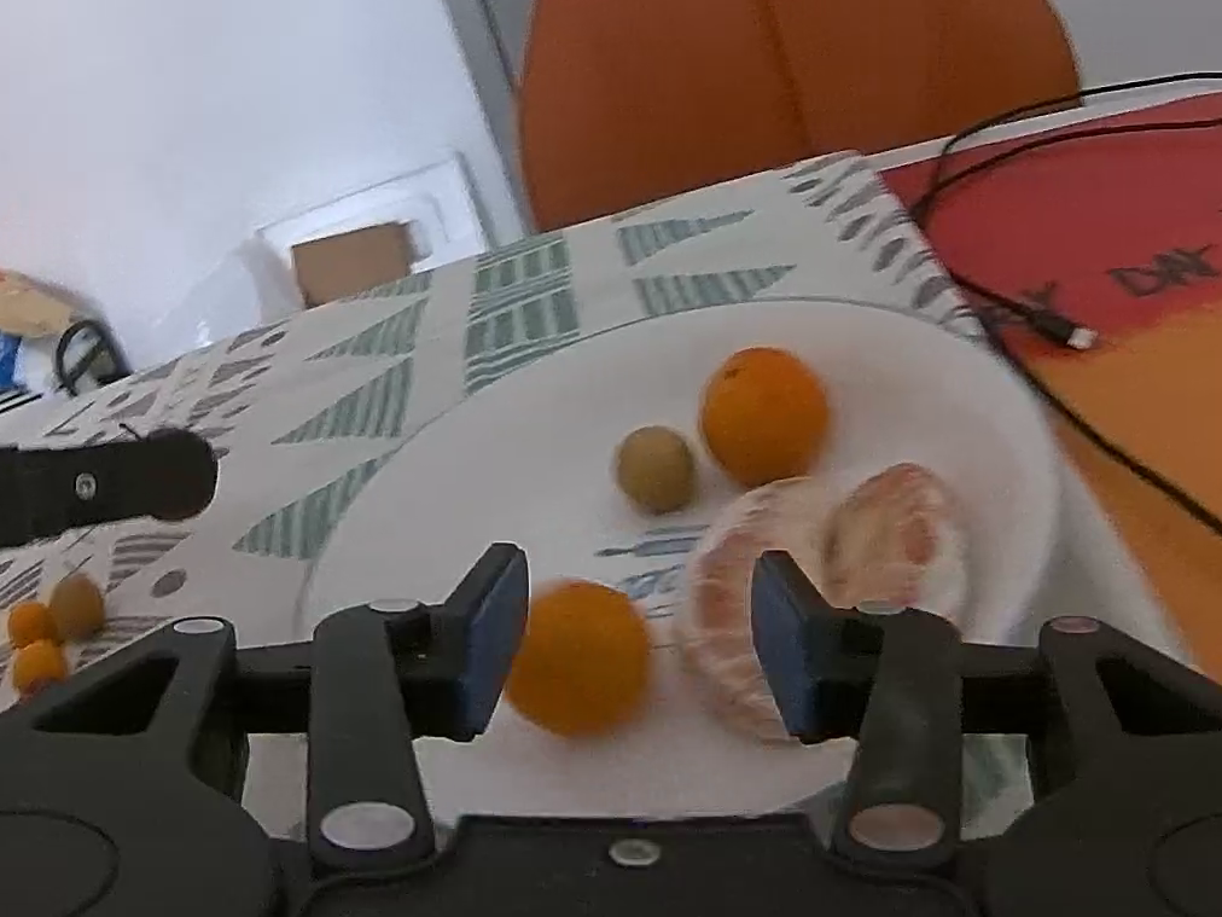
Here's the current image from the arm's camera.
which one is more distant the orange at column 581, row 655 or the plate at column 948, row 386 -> the plate
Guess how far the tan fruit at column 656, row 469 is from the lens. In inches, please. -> about 10.7in
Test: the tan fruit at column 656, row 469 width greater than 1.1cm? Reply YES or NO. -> YES
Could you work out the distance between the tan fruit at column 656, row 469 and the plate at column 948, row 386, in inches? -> about 3.6in
